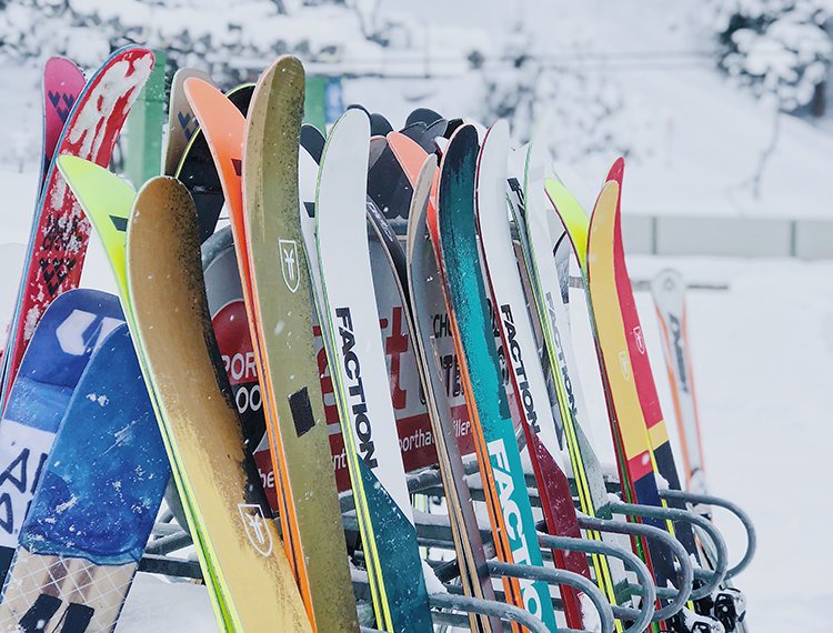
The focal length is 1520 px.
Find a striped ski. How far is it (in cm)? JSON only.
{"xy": [485, 361], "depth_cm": 252.1}
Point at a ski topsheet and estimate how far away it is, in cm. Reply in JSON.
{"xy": [364, 381], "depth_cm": 229.9}
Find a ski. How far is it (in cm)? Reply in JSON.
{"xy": [524, 357], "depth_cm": 265.8}
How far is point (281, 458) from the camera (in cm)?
214.4
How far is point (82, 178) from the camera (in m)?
2.200
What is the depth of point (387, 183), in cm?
279.0
